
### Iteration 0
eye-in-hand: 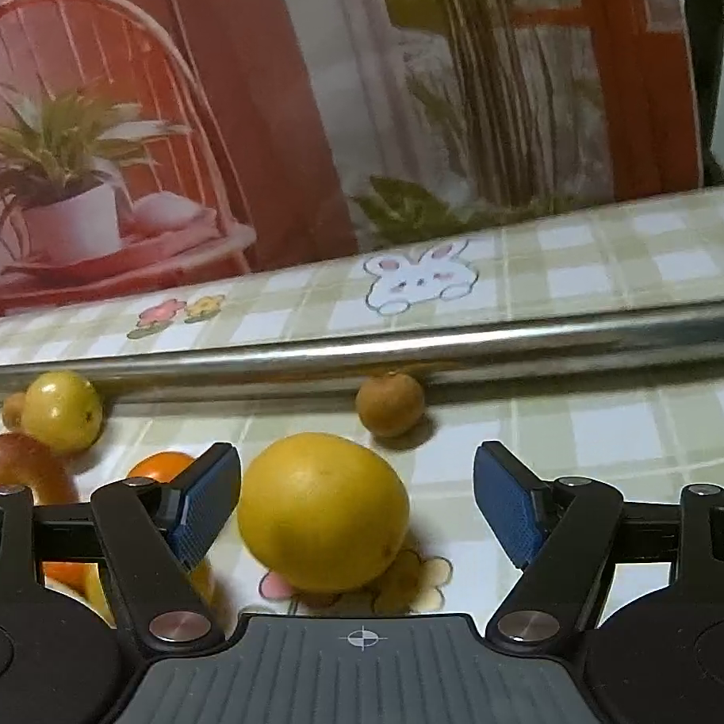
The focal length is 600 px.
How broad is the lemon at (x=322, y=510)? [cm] About 5.9 cm

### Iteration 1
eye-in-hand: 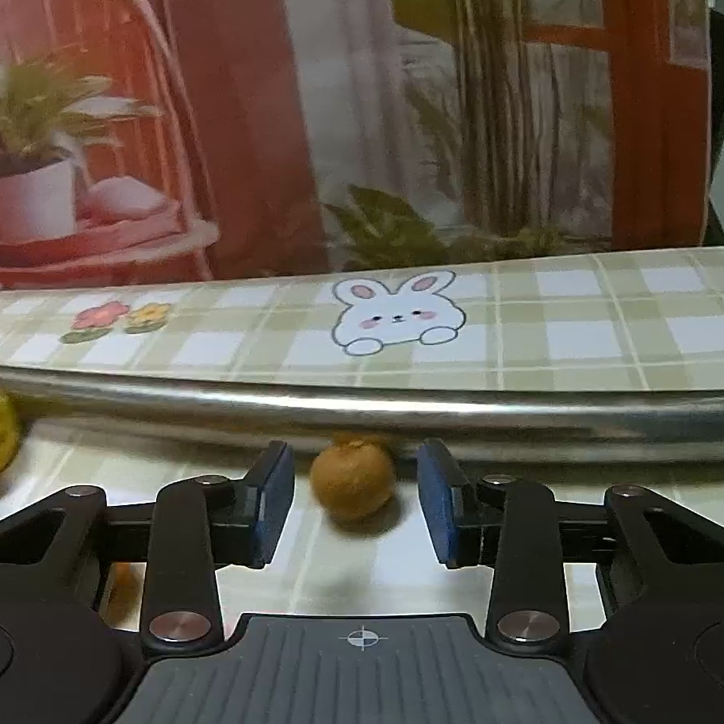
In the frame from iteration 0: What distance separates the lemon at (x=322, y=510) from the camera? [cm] About 17.9 cm
